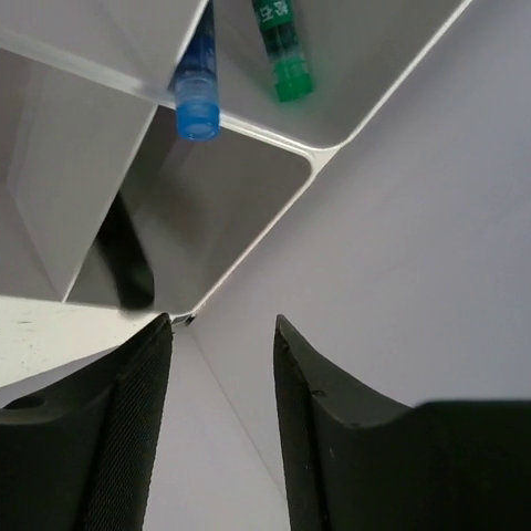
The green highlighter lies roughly 8.5 centimeters from the fingertips.
